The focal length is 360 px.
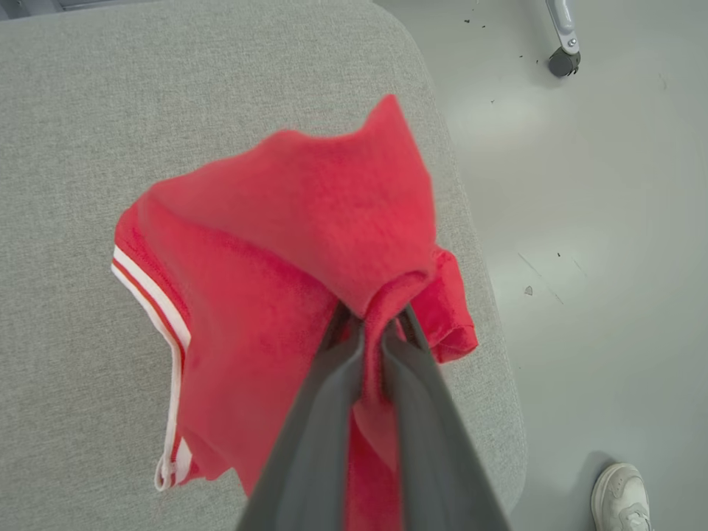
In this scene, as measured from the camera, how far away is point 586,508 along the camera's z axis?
2.214 feet

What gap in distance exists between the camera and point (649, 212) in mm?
778

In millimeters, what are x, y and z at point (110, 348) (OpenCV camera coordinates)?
(-160, 54, 235)

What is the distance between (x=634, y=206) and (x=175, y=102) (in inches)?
35.50

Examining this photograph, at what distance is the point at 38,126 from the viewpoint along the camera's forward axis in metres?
0.246

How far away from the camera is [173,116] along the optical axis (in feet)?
0.878

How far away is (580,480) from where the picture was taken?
680 mm

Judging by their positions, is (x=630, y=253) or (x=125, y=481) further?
(x=630, y=253)

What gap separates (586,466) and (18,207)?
0.917 m

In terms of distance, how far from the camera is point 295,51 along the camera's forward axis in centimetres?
30.3

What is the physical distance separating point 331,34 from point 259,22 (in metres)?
0.061

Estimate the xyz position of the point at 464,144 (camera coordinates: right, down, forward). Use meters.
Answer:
(0.225, -0.244, 0.730)

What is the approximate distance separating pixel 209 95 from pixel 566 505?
2.877 ft

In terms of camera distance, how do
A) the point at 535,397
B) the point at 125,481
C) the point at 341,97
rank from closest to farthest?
the point at 125,481
the point at 341,97
the point at 535,397

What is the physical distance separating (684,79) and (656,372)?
2.371 ft

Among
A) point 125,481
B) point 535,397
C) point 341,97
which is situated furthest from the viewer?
point 535,397

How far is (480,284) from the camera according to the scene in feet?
1.003

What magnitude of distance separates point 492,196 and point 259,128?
0.569m

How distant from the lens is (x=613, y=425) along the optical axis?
70.2 centimetres

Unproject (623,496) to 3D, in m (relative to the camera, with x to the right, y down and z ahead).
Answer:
(0.502, 0.432, 0.650)

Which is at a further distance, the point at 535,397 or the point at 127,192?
the point at 535,397

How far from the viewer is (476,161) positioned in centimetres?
73.2
